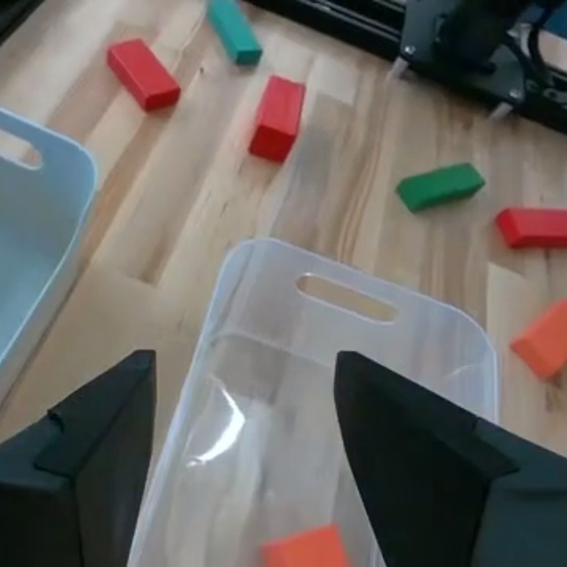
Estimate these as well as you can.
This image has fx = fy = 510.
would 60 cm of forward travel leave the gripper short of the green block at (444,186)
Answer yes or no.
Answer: No
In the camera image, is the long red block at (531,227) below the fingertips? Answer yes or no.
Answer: No.
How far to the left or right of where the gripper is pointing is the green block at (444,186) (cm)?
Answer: Seen from the wrist camera, the green block at (444,186) is offset from the fingertips by 17.4 cm to the right.
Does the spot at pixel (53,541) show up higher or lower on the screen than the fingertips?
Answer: In the image, the spot at pixel (53,541) appears lower than the fingertips.
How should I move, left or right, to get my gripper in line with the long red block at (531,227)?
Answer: To line up with the long red block at (531,227), the gripper must shift right.
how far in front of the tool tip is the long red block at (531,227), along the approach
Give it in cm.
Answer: Along where the gripper points, the separation between its tips and the long red block at (531,227) is 29.3 cm.
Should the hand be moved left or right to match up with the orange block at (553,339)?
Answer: In this image, the orange block at (553,339) sits on the gripper's right.
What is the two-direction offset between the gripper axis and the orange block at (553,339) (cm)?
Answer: To center the orange block at (553,339) on the tool axis, the gripper moves 22.4 cm to the right and 9.5 cm down.
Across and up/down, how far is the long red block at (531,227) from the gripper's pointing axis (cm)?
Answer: The alignment correction needed for the long red block at (531,227) in the tool frame is 24.2 cm to the right and 3.5 cm down.
